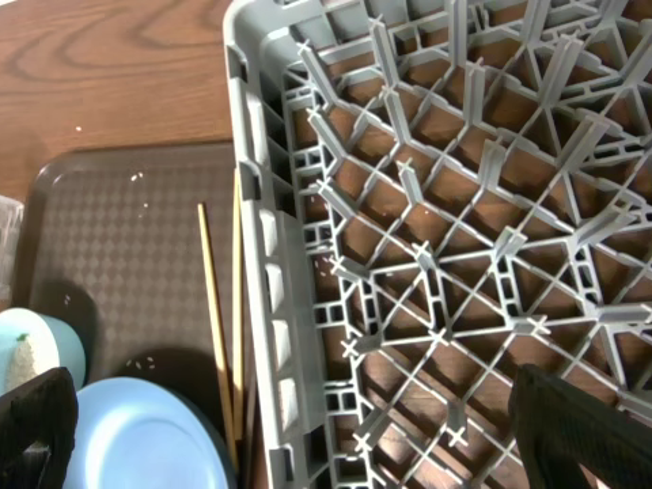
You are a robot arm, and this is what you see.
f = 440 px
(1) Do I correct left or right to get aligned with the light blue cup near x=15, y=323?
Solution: Hmm, left.
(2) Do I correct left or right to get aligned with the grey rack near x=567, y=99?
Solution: Hmm, right.
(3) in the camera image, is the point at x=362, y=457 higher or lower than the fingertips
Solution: In the camera image, the point at x=362, y=457 appears lower than the fingertips.
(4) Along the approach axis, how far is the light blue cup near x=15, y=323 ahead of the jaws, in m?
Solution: 0.283 meters forward.
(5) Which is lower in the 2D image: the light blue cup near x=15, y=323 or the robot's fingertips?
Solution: The robot's fingertips are lower in the 2D image.
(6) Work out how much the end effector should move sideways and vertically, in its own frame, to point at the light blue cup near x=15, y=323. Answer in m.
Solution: It's 0.277 meters left and 0.180 meters down.
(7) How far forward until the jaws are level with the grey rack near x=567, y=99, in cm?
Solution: About 26.2 centimeters along the axis.
